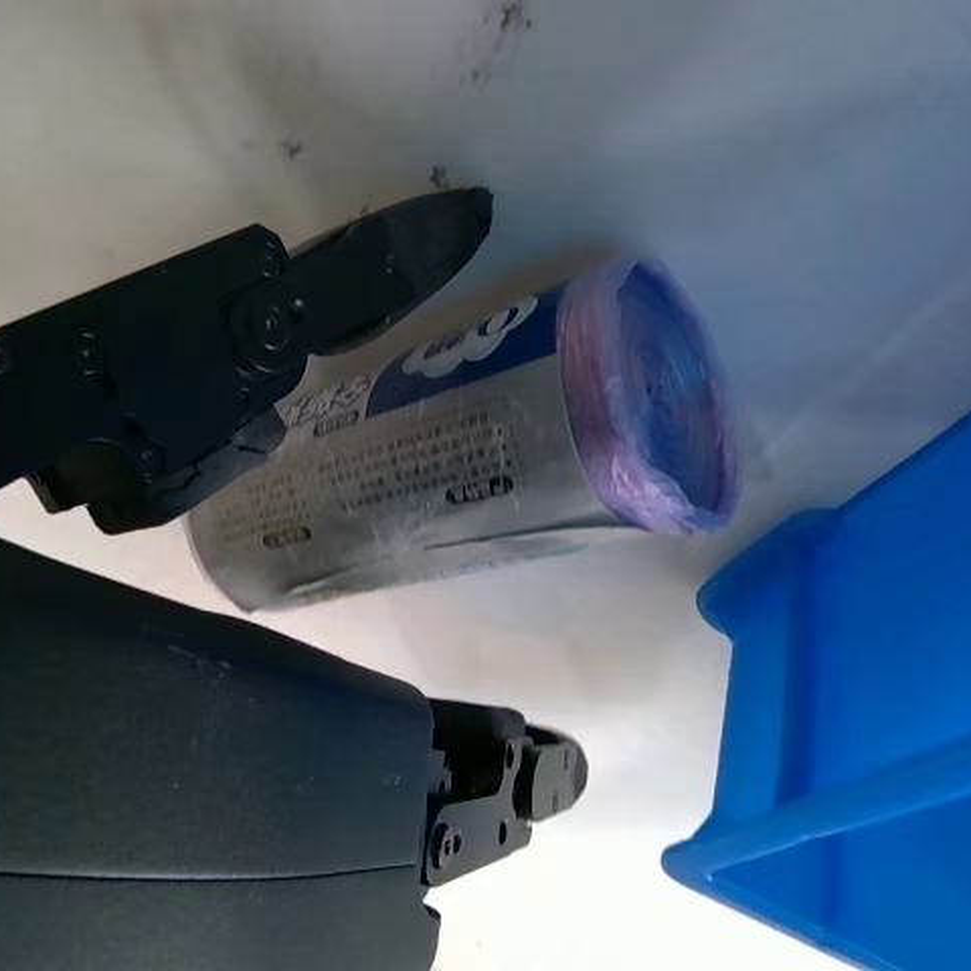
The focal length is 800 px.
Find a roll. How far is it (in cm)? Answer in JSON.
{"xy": [486, 456], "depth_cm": 13.2}
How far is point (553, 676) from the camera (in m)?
0.228
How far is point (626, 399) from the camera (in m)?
0.119
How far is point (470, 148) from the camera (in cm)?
15.5
